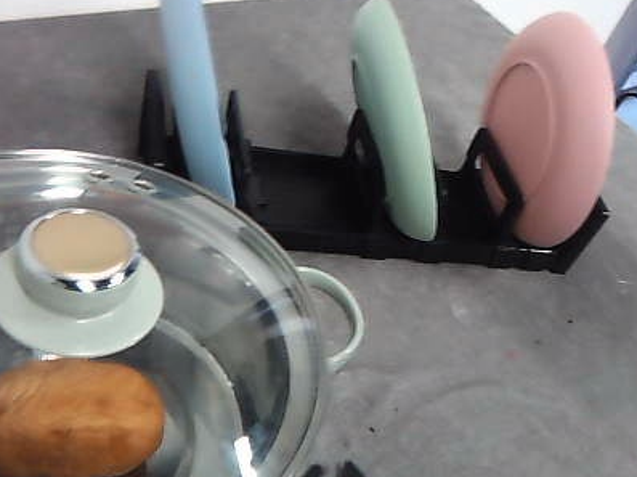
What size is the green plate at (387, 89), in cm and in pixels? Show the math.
Real size ≈ 19.5 cm
Edges: (365, 4), (424, 239)
Size in the image = √((424 − 365)² + (239 − 4)²) = 242 px
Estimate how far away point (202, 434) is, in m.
0.447
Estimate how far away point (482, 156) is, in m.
0.715
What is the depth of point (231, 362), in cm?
44.6
